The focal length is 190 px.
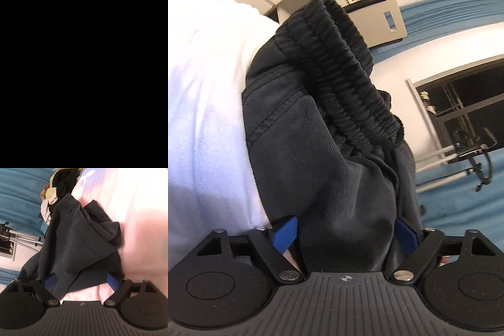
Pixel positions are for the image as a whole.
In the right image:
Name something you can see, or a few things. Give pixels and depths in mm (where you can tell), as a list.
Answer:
- white bedsheet (194,116): 93 mm
- ribbed black elastic waistband (349,69)

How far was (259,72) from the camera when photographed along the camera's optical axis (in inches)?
4.97

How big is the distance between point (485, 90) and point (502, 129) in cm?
35.0

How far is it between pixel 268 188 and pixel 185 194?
0.06 meters

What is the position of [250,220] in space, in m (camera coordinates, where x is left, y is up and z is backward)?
(0.056, -0.034, -0.115)

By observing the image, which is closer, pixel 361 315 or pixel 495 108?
pixel 361 315

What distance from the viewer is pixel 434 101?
54.00 inches

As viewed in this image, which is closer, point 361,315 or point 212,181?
point 361,315

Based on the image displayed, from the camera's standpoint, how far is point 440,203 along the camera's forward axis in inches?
48.25

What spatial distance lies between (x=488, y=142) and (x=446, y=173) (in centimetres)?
36.2

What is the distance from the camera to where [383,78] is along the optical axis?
1425mm

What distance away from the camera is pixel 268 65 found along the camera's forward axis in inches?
4.84

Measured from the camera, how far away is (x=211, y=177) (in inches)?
3.87

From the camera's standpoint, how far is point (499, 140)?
1111 mm

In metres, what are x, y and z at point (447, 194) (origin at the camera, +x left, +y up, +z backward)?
(-0.787, -0.185, -1.194)

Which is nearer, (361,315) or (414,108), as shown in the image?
(361,315)

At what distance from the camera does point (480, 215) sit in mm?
1086

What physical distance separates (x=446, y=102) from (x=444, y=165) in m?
0.61
